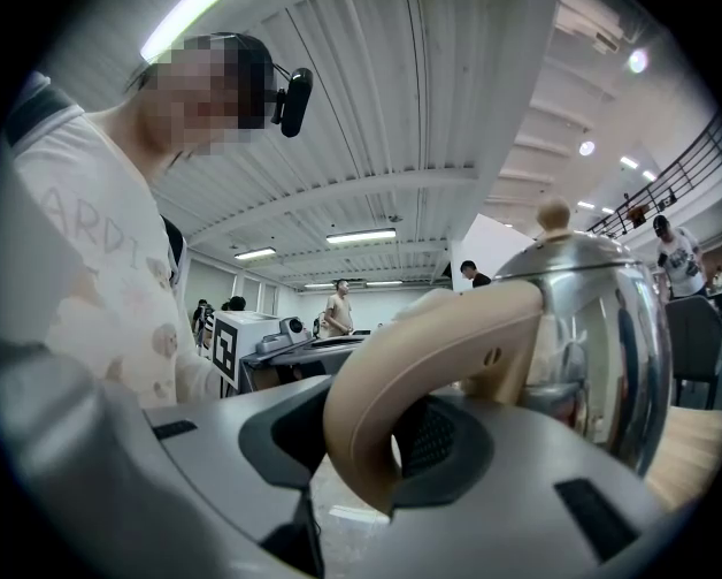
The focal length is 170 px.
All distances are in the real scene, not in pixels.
> How far is pixel (328, 185) away from pixel (300, 281)?
3.54 m
> Along the camera's optical axis, how much farther is pixel (300, 281) than the handle seen at (420, 366)?
5.04 m
> What's the z-distance of pixel (207, 243) from the camera?
3.24 m
